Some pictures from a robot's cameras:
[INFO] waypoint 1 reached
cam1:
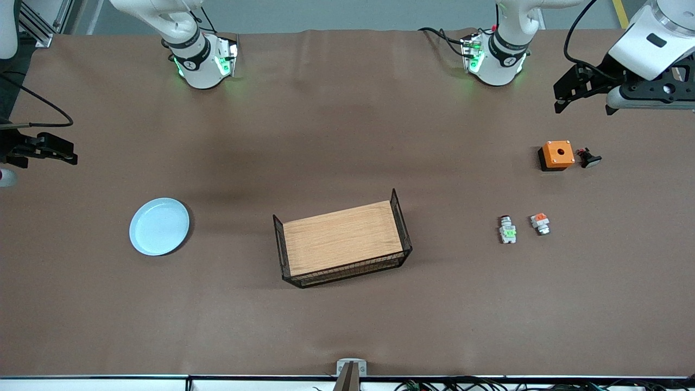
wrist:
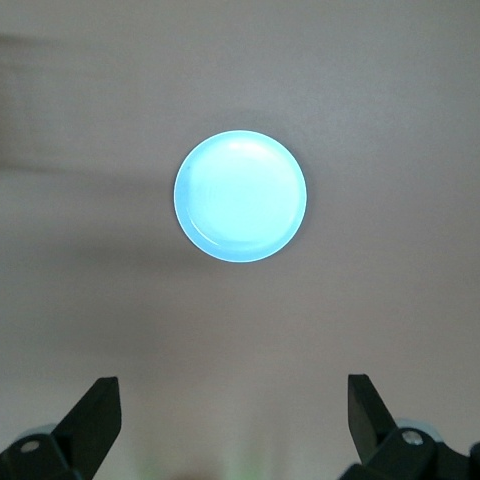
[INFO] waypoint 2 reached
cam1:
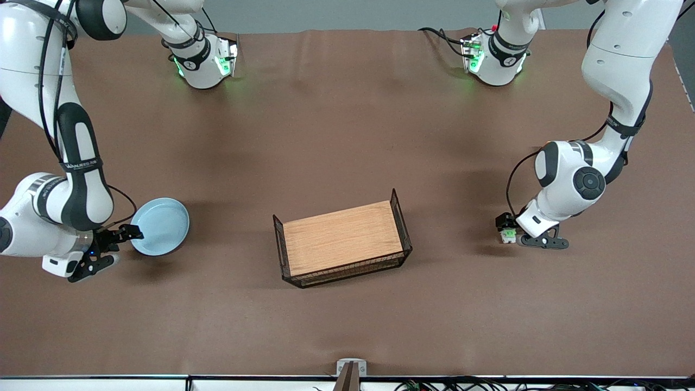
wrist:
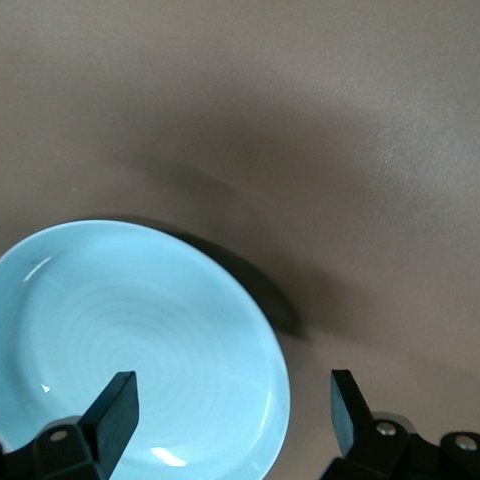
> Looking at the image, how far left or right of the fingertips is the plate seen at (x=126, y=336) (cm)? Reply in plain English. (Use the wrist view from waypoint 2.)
Centering the tool tip on the plate seen at (x=126, y=336) calls for a sideways translation of 6 cm left.
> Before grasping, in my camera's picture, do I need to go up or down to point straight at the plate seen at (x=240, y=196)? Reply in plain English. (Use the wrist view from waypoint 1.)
Per the wrist feed, pointing the jaws at the plate seen at (x=240, y=196) needs a move up.
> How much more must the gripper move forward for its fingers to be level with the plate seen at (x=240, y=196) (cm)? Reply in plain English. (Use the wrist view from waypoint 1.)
The gripper's remaining advance to be level with the plate seen at (x=240, y=196) is 40 cm.
